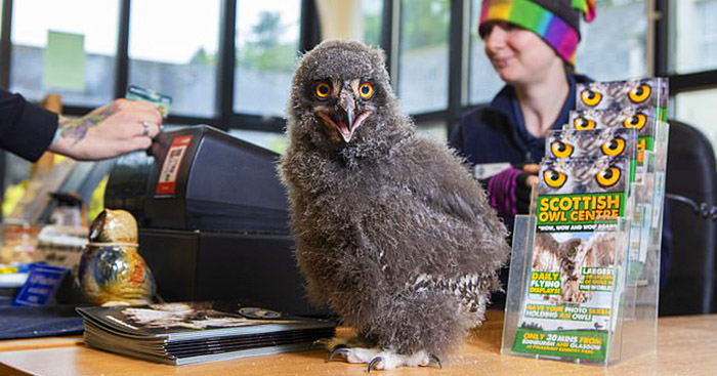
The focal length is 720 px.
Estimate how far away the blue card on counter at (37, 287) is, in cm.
122.9
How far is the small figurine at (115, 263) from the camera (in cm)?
103.5
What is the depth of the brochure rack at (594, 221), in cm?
84.0
